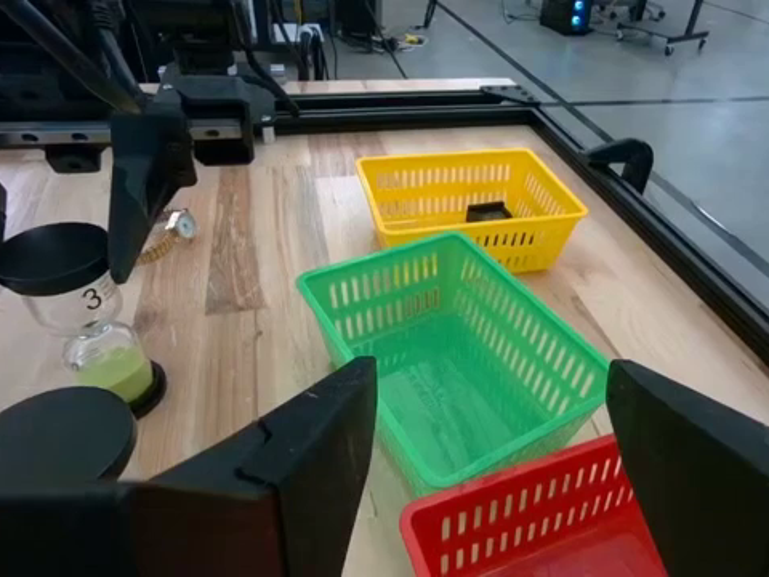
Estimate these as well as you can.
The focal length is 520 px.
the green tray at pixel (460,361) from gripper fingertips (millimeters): 224
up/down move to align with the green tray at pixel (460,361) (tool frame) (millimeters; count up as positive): -102
